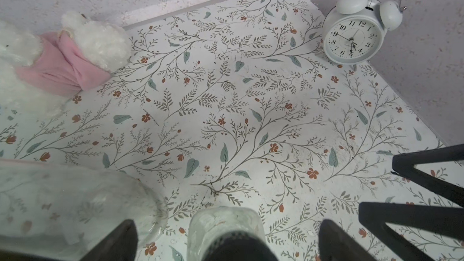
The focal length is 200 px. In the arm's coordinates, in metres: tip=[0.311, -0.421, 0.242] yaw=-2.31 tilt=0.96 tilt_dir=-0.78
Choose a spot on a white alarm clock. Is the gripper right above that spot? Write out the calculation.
White alarm clock: pixel (358, 23)
Where the gripper would land: (221, 229)
Error right in the picture ≈ 0.245 m
Error up in the picture ≈ 0.314 m
Picture right, in the arm's axes = (cos(yaw), sin(yaw)) = (cos(-2.31), sin(-2.31)) = (-0.674, -0.739)
Picture up, in the arm's axes = (-sin(yaw), cos(yaw)) = (0.739, -0.674)
Move = error right × picture right + error up × picture up = 0.245 × (-0.674, -0.739) + 0.314 × (0.739, -0.674) = (0.067, -0.393) m
Goal = tip + move = (0.311, -0.421) + (0.067, -0.393) = (0.378, -0.814) m
Distance to move = √(0.067² + (-0.393)²) = 0.399 m
Lined up (within 0.02 m)? 0.399 ≥ 0.02, so no
